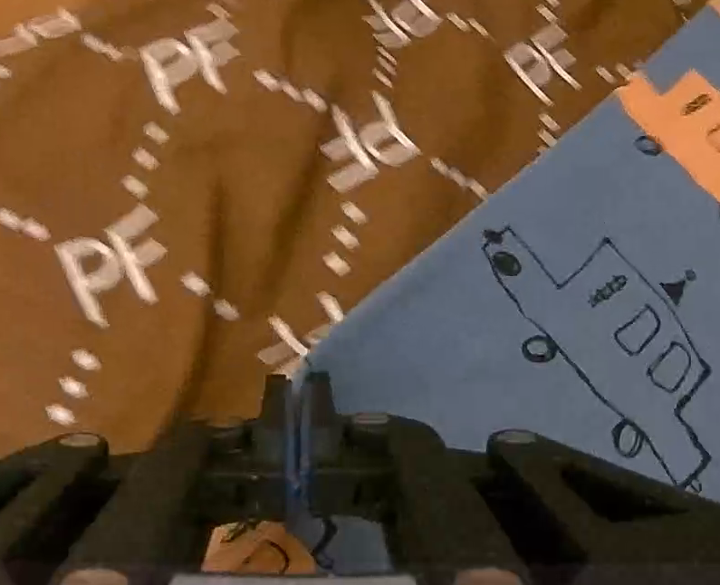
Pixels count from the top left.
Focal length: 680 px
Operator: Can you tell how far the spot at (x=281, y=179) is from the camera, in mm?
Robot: Approximately 204 mm.
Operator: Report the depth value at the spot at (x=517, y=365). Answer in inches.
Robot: Approximately 7.2 in.
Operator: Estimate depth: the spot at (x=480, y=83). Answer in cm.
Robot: Approximately 23.9 cm.
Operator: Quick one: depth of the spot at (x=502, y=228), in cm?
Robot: Approximately 20.0 cm.
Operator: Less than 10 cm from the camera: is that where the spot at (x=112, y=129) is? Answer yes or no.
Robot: No.
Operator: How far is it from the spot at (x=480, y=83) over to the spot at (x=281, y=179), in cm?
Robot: Approximately 8.8 cm.
